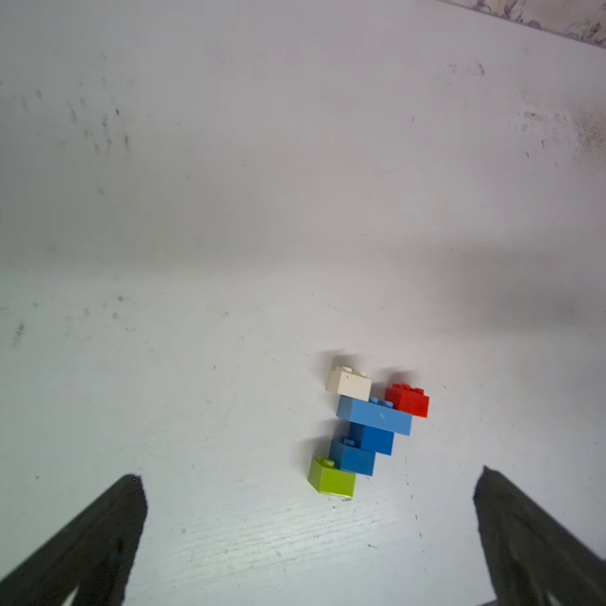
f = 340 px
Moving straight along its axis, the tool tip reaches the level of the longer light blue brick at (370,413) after seventeen centimetres.
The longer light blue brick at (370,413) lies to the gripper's right.
